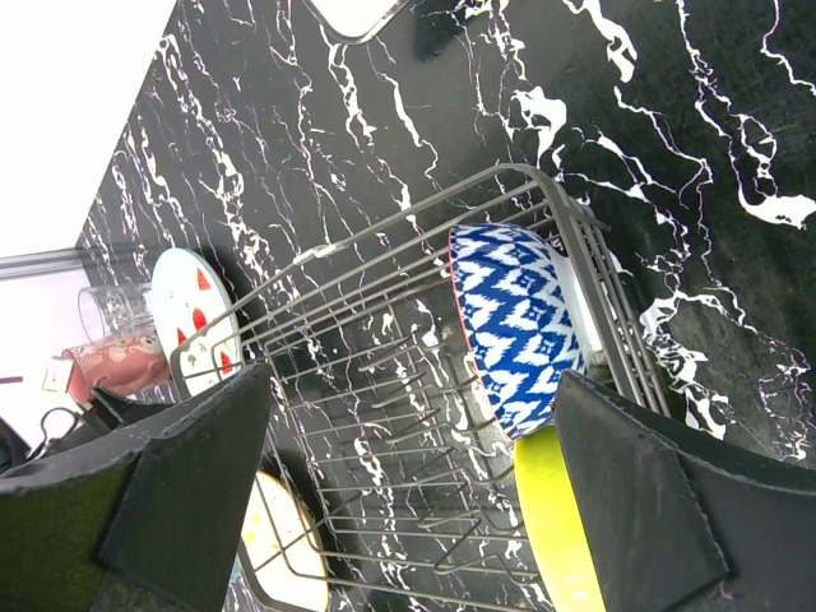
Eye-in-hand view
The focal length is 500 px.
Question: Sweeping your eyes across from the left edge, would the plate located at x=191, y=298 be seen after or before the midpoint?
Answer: before

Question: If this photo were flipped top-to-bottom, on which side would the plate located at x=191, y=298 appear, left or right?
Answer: left

